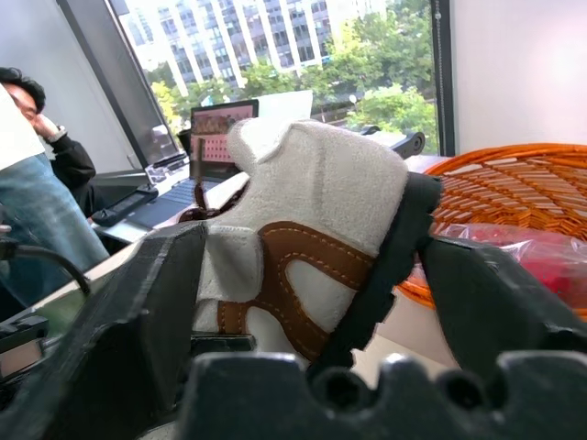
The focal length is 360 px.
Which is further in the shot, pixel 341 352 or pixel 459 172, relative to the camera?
pixel 459 172

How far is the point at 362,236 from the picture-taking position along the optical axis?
0.099m

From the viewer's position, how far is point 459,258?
3.25 inches

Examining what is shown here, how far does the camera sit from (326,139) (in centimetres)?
10.3

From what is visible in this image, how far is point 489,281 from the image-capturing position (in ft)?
0.234

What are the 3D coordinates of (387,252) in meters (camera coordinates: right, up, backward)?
(0.026, -0.009, -0.098)

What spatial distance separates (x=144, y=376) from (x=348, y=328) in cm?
5.7

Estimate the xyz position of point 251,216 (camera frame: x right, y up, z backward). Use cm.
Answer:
(-1.1, 0.1, -10.8)

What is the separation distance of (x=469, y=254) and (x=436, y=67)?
79.3 centimetres

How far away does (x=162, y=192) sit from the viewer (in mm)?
995

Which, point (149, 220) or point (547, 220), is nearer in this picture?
point (547, 220)

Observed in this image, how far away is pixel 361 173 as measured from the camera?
0.329 ft

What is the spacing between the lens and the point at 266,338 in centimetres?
11.1

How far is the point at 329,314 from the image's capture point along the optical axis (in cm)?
10.2

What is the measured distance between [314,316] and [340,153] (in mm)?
47

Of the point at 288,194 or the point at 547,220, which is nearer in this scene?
the point at 288,194

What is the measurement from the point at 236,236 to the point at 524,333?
2.86 inches

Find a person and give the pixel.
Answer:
(34,140)
